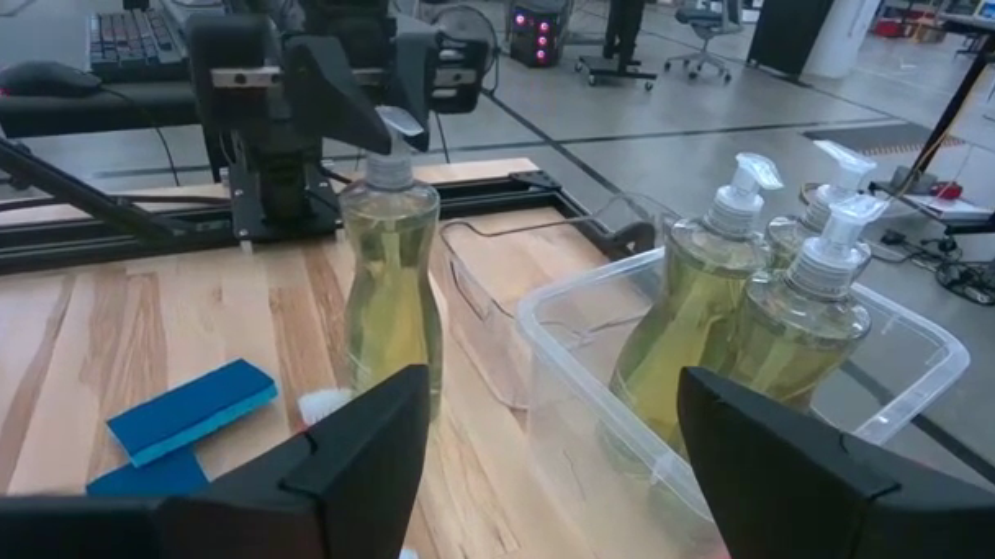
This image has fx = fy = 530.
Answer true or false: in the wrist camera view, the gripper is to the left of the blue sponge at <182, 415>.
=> false
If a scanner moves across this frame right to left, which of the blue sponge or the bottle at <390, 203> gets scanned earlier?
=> the bottle
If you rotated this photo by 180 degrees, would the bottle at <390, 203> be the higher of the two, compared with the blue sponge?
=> no
